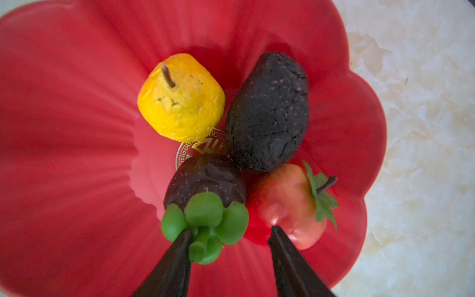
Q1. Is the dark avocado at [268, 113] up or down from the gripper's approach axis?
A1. up

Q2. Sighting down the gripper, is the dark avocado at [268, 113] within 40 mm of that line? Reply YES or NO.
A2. NO.

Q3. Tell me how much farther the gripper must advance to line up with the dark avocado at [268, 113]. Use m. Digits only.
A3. 0.034

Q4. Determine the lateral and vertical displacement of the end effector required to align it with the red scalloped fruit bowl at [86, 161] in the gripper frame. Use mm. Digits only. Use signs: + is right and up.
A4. -101, 25

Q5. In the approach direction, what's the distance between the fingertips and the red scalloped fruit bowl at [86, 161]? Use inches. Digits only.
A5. 1.4

